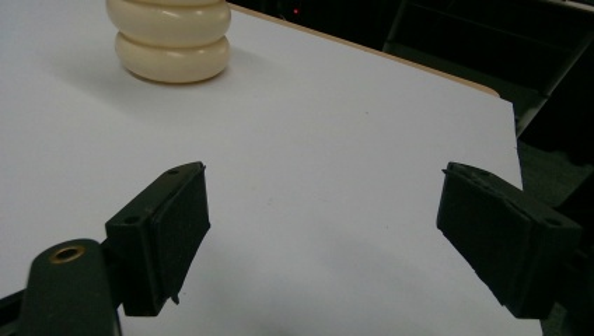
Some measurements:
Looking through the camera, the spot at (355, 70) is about 37 centimetres away.
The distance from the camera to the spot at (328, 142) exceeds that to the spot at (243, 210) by 7 centimetres.
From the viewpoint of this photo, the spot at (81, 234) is 15 centimetres away.
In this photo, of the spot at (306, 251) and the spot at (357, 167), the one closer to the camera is the spot at (306, 251).
